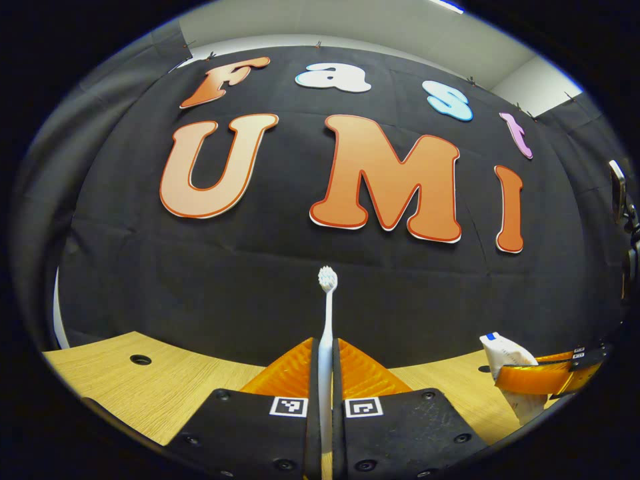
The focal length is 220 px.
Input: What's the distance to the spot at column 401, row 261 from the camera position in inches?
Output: 18.6
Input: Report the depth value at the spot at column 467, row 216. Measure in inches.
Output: 19.8
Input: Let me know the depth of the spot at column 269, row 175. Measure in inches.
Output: 17.9
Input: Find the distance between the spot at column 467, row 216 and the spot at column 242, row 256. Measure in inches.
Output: 23.9
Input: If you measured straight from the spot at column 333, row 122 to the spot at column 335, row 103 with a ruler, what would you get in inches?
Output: 4.5
